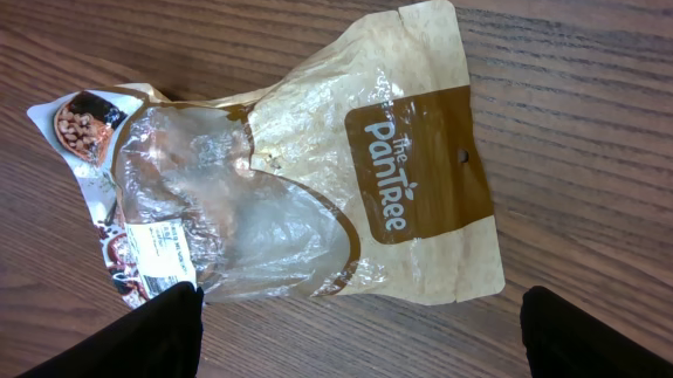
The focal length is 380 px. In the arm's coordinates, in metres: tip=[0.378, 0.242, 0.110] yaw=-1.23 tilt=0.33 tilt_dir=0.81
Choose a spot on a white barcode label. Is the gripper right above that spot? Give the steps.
White barcode label: pixel (157, 239)
Going straight down, the gripper lands at: (400, 213)
Error right in the picture: about -0.129 m
Error up in the picture: about -0.020 m
Picture right, in the arm's axes = (cos(yaw), sin(yaw)) = (cos(-1.23), sin(-1.23)) = (0.334, -0.942)
Picture up, in the arm's axes = (-sin(yaw), cos(yaw)) = (0.942, 0.334)
Move = error right * picture right + error up * picture up = -0.129 * (0.334, -0.942) + (-0.020) * (0.942, 0.334) = (-0.062, 0.115) m
Goal = tip + move = (0.378, 0.242) + (-0.062, 0.115) = (0.316, 0.357) m
Length of the move = sqrt((-0.062)^2 + 0.115^2) = 0.131 m
Lined up (within 0.02 m)? 0.131 >= 0.02, so no
